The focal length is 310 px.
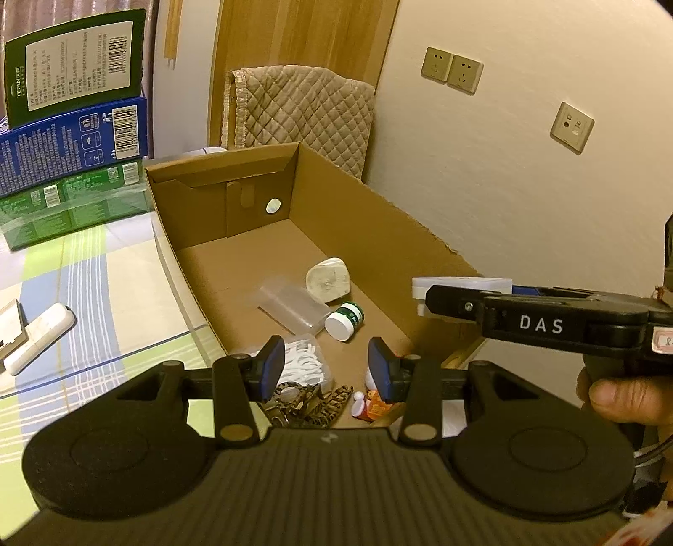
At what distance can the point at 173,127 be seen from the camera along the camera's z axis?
84.7 cm

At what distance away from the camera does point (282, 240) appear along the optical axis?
0.445 metres

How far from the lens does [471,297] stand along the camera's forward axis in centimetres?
16.6

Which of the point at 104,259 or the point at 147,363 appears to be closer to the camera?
the point at 147,363

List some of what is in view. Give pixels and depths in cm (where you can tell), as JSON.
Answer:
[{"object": "white cap", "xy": [345, 321], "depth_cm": 31.8}, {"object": "partly hidden red-orange toy", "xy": [372, 408], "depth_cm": 26.6}, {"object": "checked tablecloth", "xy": [84, 294], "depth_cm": 29.7}, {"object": "clear plastic case", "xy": [295, 305]}, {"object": "white plug adapter", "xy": [329, 280], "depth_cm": 35.3}, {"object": "open cardboard box", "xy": [379, 219], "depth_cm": 33.4}]

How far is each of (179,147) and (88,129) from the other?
1.985ft

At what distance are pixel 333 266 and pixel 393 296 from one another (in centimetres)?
7.7

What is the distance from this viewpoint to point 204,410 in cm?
24.4

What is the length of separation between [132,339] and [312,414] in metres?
0.202

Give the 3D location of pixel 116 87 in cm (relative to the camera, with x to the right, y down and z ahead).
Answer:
(-27.4, -23.1, 28.4)

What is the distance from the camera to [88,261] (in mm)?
335

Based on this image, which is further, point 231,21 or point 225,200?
point 231,21

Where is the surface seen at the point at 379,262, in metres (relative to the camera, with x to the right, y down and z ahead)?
(0.056, -0.005, 0.354)

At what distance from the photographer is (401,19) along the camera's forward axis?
26.23 inches

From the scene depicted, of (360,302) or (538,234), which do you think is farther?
(538,234)

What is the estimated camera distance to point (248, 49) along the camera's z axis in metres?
0.536

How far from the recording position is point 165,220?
0.345 m

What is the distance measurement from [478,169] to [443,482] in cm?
78.3
